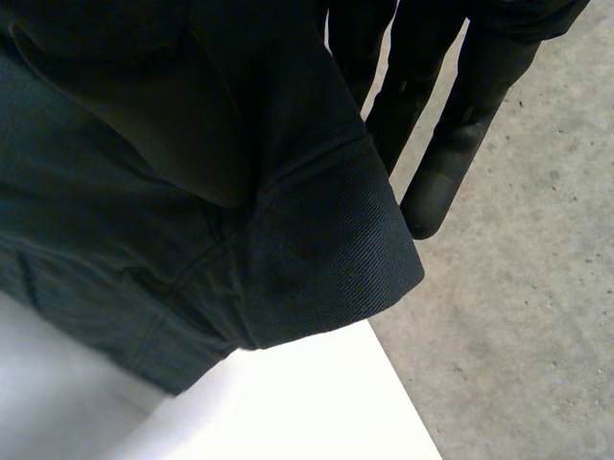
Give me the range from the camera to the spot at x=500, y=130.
roughly 62.9cm
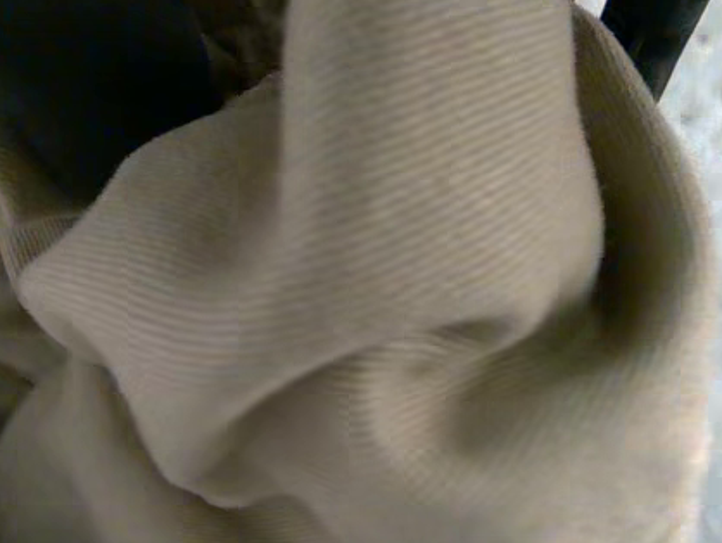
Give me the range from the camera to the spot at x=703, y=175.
roughly 52.5cm
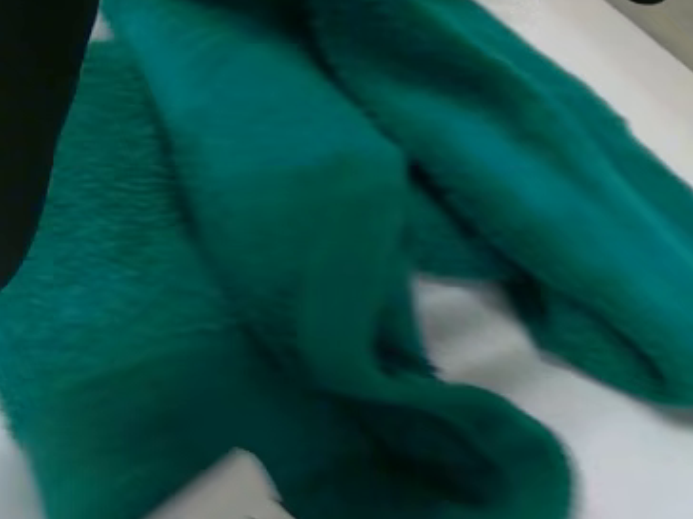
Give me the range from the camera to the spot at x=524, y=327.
roughly 27.1cm
